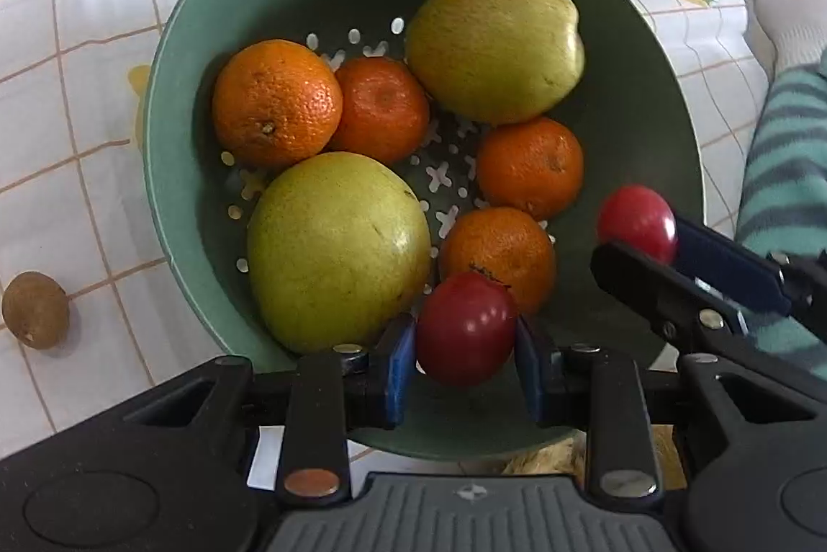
(1) If a gripper meant to grasp the rightmost of the small brown fruit at x=34, y=304 or the red tomato at x=466, y=327 in the image slipped onto the other one, which did it end up grasping?
Solution: the small brown fruit
(2) Turned a quarter turn counterclockwise, would the red tomato at x=466, y=327 sit above the small brown fruit at x=34, y=304 in the picture?
Solution: yes
